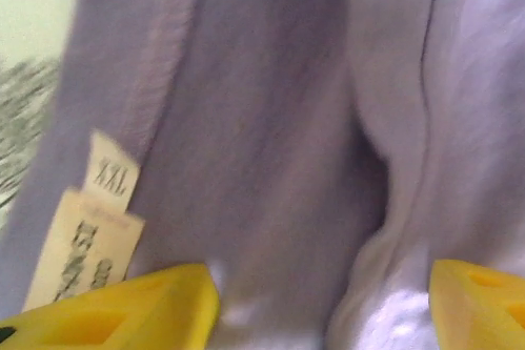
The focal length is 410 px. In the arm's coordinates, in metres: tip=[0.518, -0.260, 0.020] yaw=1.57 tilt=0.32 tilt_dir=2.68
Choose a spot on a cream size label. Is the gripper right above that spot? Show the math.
Cream size label: pixel (113, 173)
Where the gripper would land: (316, 279)
Gap right in the picture ~ -0.041 m
Gap up in the picture ~ 0.029 m
Picture right, in the arm's axes = (cos(yaw), sin(yaw)) = (cos(1.57), sin(1.57)) = (0.001, 1.000)
Picture up, in the arm's axes = (-sin(yaw), cos(yaw)) = (-1.000, 0.001)
Move = gap right * picture right + gap up * picture up = -0.041 * (0.001, 1.000) + 0.029 * (-1.000, 0.001) = (-0.029, -0.041) m
Goal = tip + move = (0.518, -0.260) + (-0.029, -0.041) = (0.489, -0.301) m
Distance to move = sqrt((-0.029)**2 + (-0.041)**2) = 0.050 m
Lined up (within 0.02 m)? 0.050 >= 0.02, so no
